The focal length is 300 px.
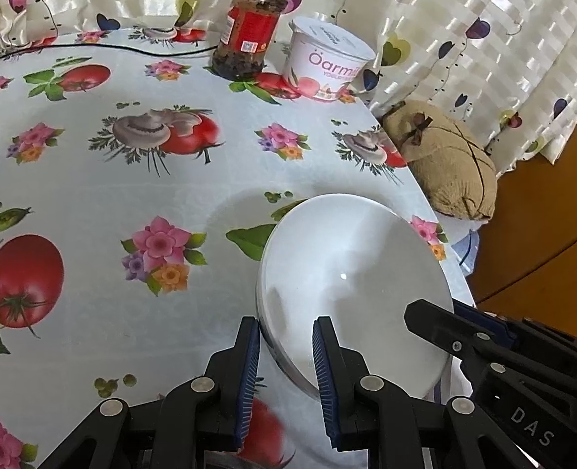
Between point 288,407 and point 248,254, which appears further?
point 248,254

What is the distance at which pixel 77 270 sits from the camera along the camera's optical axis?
0.516ft

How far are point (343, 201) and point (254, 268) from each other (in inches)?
3.13

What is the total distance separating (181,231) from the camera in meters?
0.200

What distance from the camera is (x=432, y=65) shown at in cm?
46.2

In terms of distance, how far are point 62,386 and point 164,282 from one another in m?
0.093

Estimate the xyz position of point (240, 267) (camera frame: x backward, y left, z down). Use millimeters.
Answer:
(-201, 32, 22)

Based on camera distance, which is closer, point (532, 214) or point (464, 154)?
point (464, 154)

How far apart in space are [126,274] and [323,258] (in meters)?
0.121

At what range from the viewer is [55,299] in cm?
14.2

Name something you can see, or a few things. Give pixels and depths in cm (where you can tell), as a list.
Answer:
- white bowl (354, 274): 17.8 cm
- cable (88, 45)

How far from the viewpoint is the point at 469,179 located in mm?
493

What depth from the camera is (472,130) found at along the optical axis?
69.3 cm

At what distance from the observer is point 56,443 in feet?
0.320

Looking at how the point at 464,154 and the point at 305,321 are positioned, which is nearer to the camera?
the point at 305,321

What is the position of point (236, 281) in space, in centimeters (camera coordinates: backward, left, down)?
(-19.5, 3.4, 3.1)

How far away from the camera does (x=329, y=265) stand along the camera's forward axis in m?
0.172

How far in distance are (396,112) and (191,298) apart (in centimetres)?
56.6
